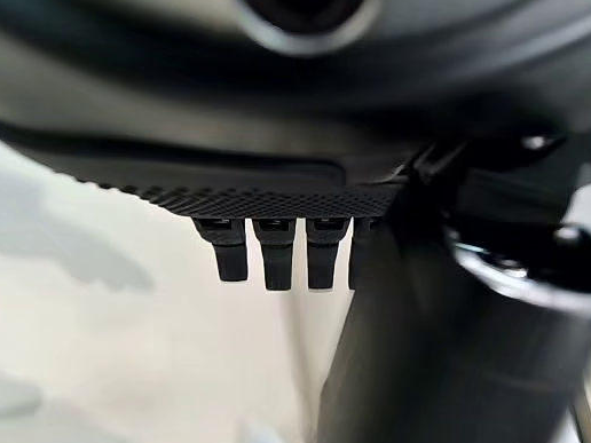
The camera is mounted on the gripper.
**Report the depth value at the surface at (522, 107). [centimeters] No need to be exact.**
5

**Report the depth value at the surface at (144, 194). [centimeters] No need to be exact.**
8

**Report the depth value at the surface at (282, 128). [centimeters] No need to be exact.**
5

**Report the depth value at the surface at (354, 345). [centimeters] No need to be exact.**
7

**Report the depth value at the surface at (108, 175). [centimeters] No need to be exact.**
7

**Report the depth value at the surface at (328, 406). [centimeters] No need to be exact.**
8

